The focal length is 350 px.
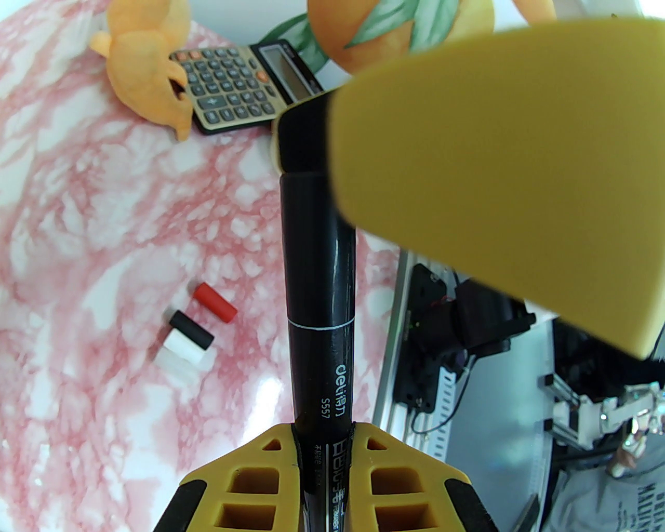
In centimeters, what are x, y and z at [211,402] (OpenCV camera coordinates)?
(-9.0, 10.8, 25.7)

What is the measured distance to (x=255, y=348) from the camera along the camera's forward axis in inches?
11.77

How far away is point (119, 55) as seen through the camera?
0.826ft

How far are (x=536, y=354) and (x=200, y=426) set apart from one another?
71.0 cm

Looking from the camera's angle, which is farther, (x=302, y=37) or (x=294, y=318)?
(x=302, y=37)

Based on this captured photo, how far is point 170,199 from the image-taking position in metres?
0.297

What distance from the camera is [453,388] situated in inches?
17.22

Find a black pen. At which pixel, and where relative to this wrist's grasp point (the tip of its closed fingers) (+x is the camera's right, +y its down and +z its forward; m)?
(319, 291), offset (0.004, -0.041, -0.024)

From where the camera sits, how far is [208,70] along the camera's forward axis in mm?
357

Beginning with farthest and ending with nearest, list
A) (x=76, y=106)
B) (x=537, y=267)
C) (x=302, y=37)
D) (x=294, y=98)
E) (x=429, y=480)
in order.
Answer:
(x=302, y=37) > (x=294, y=98) > (x=76, y=106) > (x=429, y=480) > (x=537, y=267)

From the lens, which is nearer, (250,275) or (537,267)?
(537,267)

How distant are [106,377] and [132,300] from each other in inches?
2.61

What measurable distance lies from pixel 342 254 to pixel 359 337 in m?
0.319

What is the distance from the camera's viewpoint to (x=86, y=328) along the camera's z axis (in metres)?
0.216

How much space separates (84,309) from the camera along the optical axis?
0.720ft

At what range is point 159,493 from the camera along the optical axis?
19.9 cm

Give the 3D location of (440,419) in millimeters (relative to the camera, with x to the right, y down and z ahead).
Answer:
(152, 196, 404)

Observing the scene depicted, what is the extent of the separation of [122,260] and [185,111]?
16.5 centimetres
